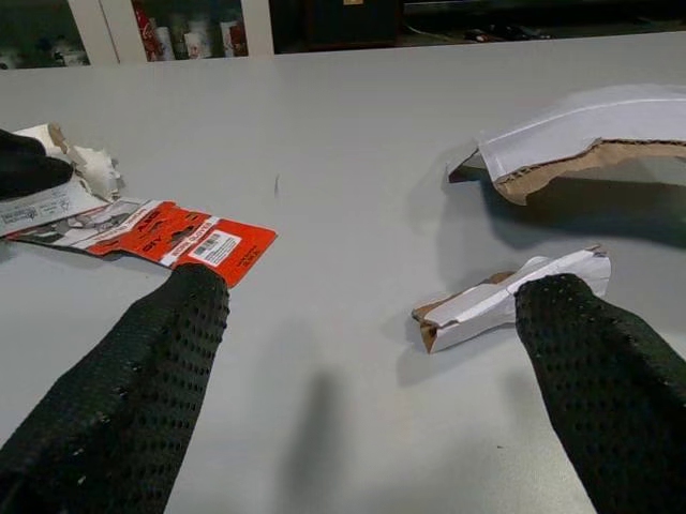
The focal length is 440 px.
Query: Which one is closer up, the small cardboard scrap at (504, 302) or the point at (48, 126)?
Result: The small cardboard scrap at (504, 302).
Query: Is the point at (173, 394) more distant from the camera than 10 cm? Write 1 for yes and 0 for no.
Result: 0
